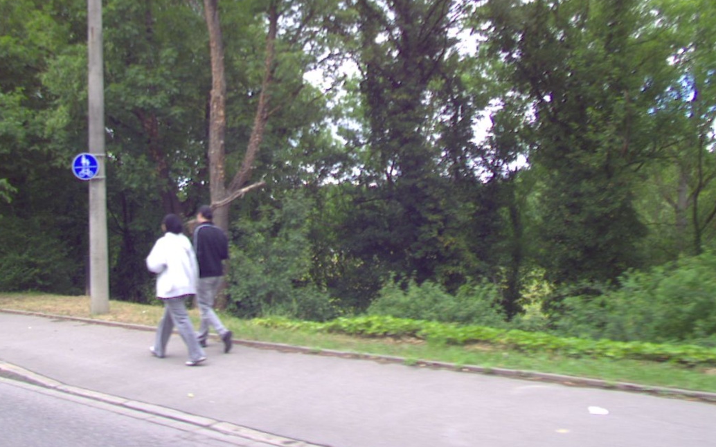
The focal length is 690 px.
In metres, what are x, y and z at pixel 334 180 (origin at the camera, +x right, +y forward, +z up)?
(-0.87, 24.42, 1.47)

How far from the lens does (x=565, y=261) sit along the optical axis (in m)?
22.4

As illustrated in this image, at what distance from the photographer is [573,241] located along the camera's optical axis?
21915mm

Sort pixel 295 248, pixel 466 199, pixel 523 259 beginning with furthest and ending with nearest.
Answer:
1. pixel 523 259
2. pixel 466 199
3. pixel 295 248

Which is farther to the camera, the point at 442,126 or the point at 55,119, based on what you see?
the point at 442,126

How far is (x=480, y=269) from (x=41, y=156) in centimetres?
1324

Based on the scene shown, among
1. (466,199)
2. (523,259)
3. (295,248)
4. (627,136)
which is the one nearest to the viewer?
(295,248)

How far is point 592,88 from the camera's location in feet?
69.9

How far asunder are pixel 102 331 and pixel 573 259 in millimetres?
15457

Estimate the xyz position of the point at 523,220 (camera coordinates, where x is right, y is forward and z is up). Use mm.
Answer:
(7305, 32028, 126)

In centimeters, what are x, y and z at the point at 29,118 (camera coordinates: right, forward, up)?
(-717, 1436, 223)

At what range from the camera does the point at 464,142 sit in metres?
24.7

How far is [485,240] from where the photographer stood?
2793 cm

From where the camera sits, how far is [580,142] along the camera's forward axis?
2249 centimetres

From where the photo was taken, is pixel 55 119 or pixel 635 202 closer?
pixel 55 119

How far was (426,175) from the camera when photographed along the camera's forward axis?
67.2ft

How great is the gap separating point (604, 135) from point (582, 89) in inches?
136

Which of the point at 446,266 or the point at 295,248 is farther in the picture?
the point at 446,266

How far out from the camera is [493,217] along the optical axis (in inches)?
1095

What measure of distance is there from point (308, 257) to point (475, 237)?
15.9 metres

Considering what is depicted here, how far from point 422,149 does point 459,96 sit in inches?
202

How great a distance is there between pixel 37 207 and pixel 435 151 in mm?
11146

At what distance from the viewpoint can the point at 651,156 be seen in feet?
74.4
